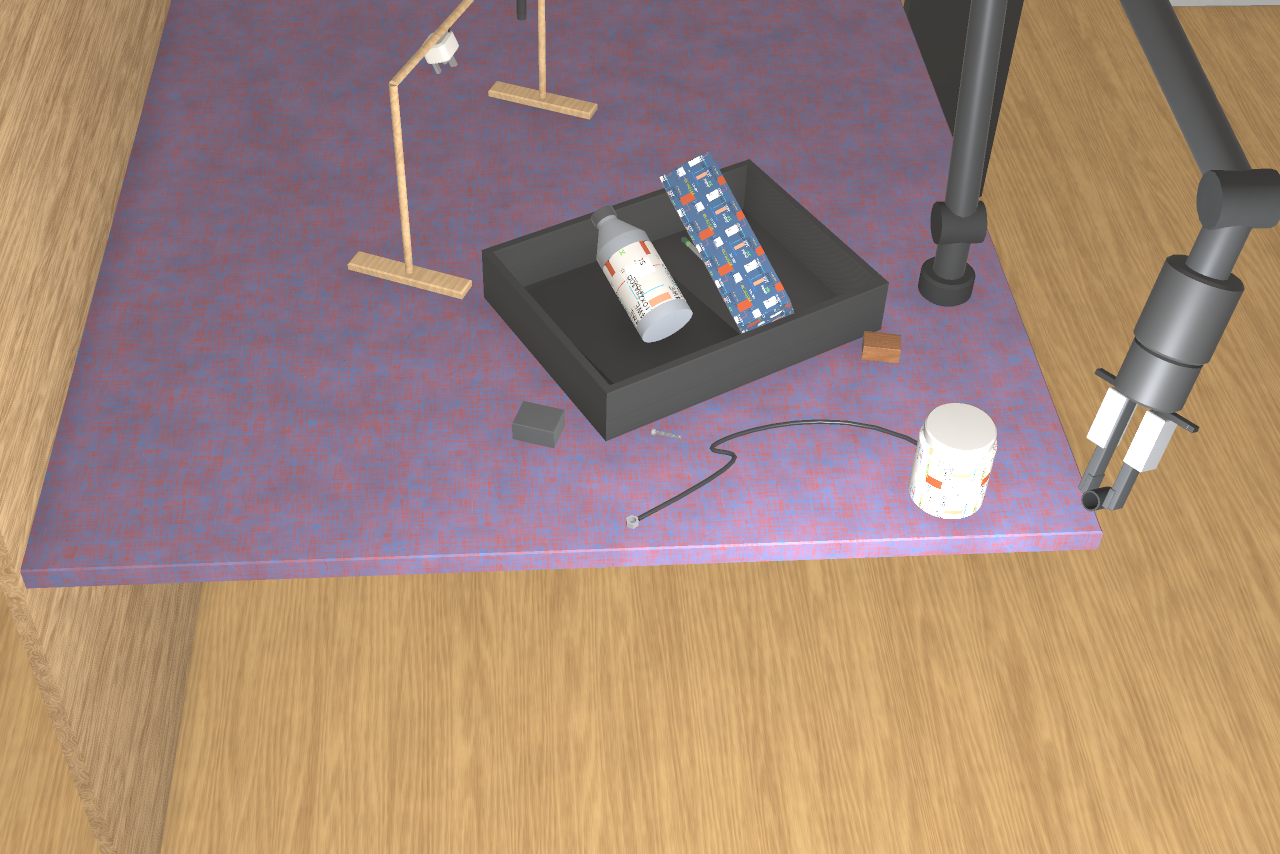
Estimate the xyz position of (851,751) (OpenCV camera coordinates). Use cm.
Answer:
(32.1, 49.3, 245.3)

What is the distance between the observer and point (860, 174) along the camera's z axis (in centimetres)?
225.6

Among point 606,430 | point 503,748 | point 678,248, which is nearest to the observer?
point 606,430

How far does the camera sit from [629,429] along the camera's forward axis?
6.125 ft

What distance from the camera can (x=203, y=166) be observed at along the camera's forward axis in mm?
2223

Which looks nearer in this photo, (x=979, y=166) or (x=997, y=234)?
(x=979, y=166)

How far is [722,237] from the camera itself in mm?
1918

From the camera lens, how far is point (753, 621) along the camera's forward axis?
8.631ft

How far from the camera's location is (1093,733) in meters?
2.491

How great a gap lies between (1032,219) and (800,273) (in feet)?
4.996

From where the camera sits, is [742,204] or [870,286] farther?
[742,204]

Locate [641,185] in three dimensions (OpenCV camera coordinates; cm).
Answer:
(0.2, -33.2, 222.2)

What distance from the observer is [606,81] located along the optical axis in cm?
241.0

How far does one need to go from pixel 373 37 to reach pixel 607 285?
72.8 cm

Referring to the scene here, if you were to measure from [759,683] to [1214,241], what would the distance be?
128.5 cm

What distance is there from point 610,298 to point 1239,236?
2.635 ft

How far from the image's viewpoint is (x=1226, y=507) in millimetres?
2850
